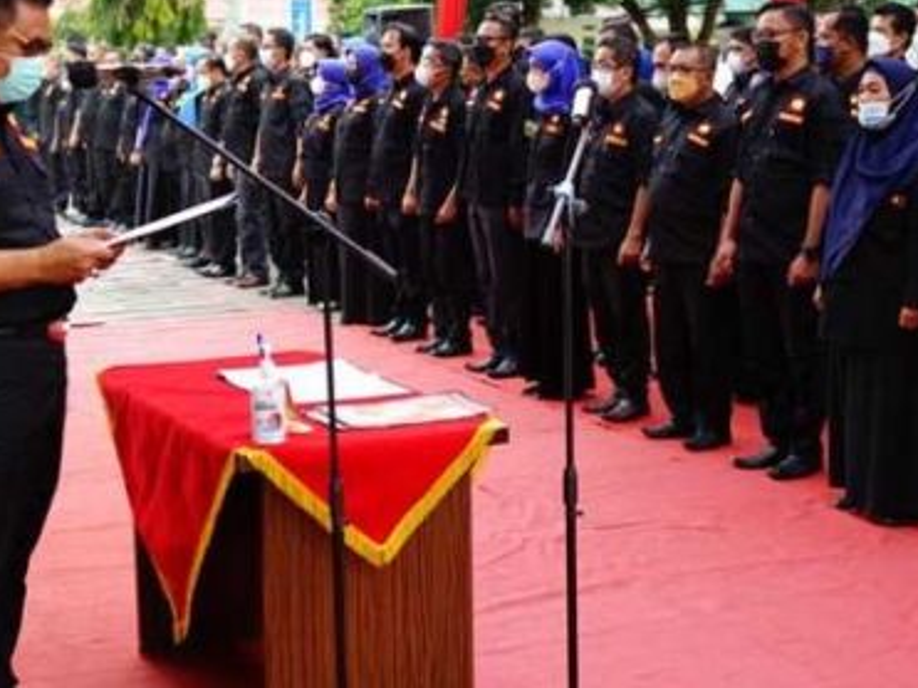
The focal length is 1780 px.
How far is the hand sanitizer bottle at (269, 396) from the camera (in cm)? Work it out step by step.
Edges: (264, 336), (263, 445)
Physical size ≈ 22.8 cm
Size in the image = √((264 - 263)² + (445 - 336)²) = 109 px
Depth = focal length · physical size / size in the image = 1780 · 22.8 / 109 = 372.3 cm
